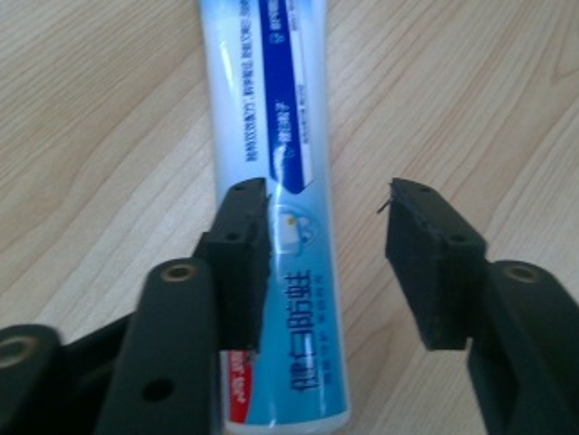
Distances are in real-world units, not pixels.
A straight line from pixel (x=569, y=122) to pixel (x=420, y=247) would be 14.4 centimeters long.
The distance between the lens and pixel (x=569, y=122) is 17.5 centimeters.
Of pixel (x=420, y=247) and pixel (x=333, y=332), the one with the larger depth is pixel (x=333, y=332).
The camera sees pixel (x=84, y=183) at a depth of 14.9 centimeters.
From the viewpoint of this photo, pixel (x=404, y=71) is 17.3 centimeters away.
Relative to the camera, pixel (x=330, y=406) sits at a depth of 11.2 centimeters.
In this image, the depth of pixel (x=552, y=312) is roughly 6.1 centimeters.
